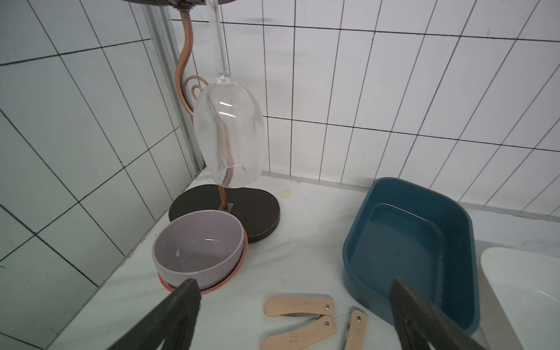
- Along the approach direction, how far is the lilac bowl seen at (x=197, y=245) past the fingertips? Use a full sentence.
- The lilac bowl seen at (x=197, y=245) lies ahead of the gripper tips, along the gripper axis, by 0.162 m.
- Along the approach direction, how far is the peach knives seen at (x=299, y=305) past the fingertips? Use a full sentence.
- The peach knives seen at (x=299, y=305) lies ahead of the gripper tips, along the gripper axis, by 0.106 m.
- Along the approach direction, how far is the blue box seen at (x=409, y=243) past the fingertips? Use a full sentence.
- The blue box seen at (x=409, y=243) lies ahead of the gripper tips, along the gripper axis, by 0.204 m.
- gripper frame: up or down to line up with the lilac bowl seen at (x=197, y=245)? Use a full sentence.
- In the gripper's frame, the vertical direction toward the lilac bowl seen at (x=197, y=245) is down.
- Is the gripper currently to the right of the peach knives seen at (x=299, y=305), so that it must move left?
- No
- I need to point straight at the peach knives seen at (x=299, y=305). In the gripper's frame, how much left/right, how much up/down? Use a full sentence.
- In the tool frame, pointing the fingers straight at the peach knives seen at (x=299, y=305) calls for a shift of 0.013 m right and 0.187 m down.
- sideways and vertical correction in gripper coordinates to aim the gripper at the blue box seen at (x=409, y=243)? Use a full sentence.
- Aligning the claw with the blue box seen at (x=409, y=243) in the tool frame takes 0.216 m right and 0.174 m down.
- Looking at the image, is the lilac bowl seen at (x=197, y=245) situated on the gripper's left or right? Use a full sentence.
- With the gripper as reference, the lilac bowl seen at (x=197, y=245) sits to the left.
